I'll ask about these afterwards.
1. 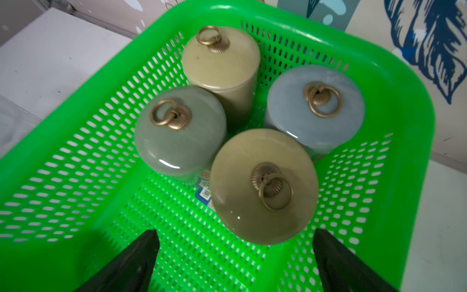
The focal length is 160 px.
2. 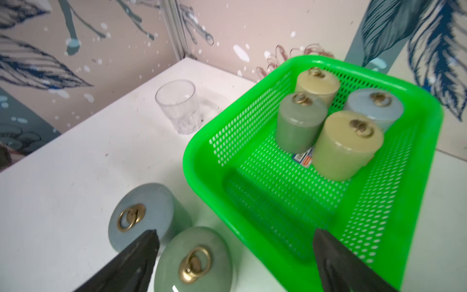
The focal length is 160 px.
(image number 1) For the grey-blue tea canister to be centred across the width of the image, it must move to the left.
